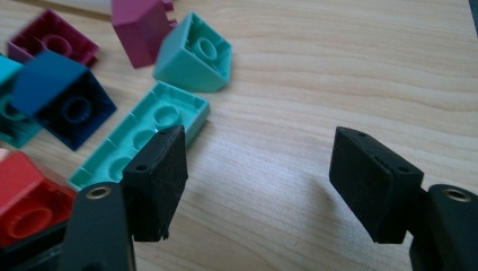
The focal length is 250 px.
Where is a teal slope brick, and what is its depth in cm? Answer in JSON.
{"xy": [193, 61], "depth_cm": 12.3}
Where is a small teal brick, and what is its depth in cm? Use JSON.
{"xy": [20, 128], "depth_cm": 12.5}
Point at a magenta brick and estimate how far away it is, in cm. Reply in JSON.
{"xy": [50, 34], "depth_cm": 14.4}
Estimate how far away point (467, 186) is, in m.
0.109
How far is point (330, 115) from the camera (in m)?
0.132
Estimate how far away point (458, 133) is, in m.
0.124
